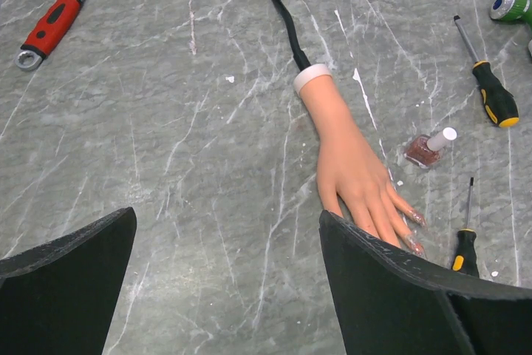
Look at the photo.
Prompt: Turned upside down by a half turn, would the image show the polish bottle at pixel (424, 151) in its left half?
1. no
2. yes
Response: 2. yes

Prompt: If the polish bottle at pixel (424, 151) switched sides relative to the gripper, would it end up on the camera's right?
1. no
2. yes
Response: 1. no

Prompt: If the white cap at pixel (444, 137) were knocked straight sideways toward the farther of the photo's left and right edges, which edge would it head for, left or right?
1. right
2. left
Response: 2. left

